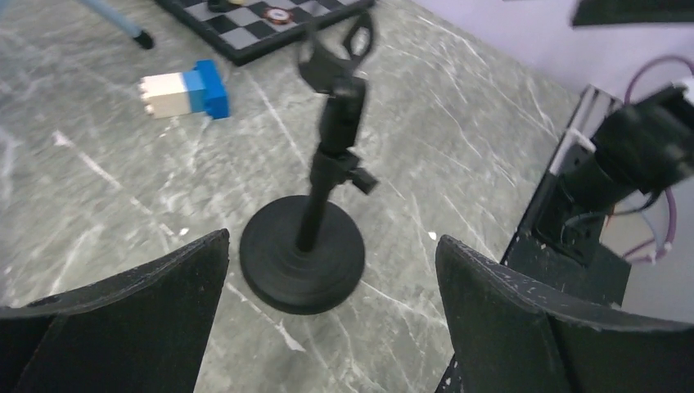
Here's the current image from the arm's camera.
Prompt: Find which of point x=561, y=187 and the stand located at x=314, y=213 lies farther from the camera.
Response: point x=561, y=187

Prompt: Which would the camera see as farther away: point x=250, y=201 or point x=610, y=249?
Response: point x=610, y=249

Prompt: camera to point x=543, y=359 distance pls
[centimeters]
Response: 6.9

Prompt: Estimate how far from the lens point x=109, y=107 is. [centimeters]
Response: 37.9

